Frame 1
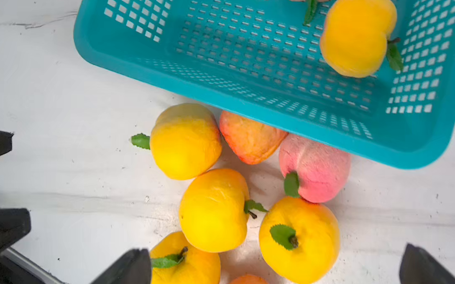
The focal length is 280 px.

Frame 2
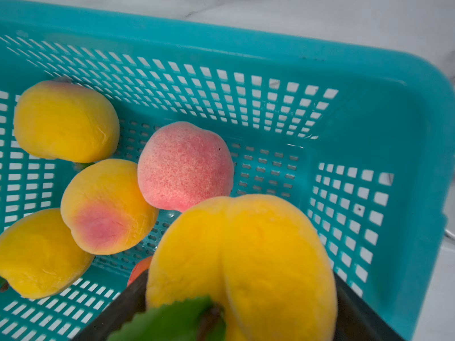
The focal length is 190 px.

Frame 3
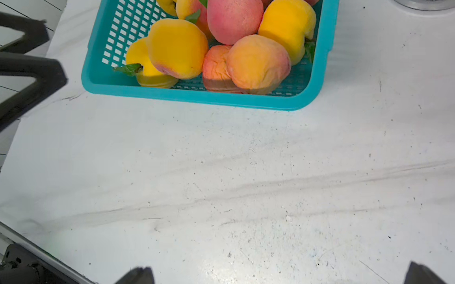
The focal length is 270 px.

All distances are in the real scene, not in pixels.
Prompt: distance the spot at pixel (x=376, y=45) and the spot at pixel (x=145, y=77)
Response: 33.4 cm.

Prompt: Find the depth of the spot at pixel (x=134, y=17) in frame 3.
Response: 46.3 cm.

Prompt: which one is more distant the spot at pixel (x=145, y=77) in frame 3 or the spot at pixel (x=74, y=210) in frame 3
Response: The spot at pixel (x=74, y=210) in frame 3.

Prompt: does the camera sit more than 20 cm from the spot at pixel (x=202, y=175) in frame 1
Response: Yes.

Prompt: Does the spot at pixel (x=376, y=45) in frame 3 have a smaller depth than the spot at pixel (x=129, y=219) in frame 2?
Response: No.

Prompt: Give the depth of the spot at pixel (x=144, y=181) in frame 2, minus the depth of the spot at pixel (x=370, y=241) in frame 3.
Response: -14.0 cm.

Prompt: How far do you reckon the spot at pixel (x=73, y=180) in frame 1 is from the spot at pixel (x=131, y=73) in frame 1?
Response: 20.8 cm.

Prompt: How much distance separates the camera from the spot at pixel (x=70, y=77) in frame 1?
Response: 42.6 cm.

